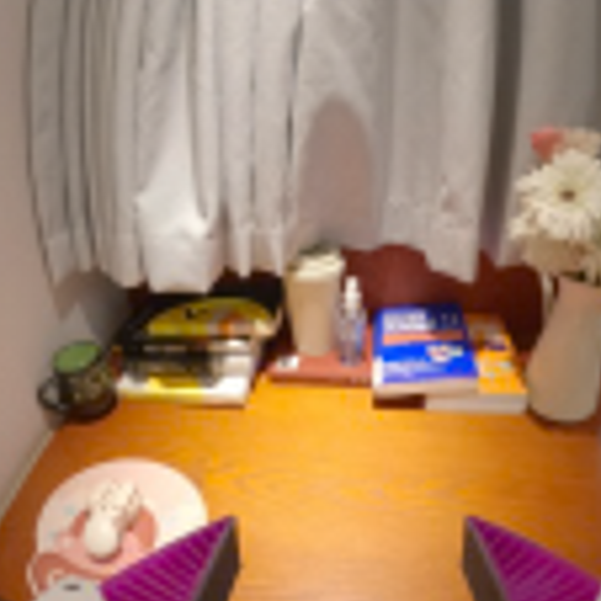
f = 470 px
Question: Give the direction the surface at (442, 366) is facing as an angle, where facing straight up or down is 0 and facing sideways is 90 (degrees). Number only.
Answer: 6

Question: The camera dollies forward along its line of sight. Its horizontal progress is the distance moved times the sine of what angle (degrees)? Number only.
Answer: 62

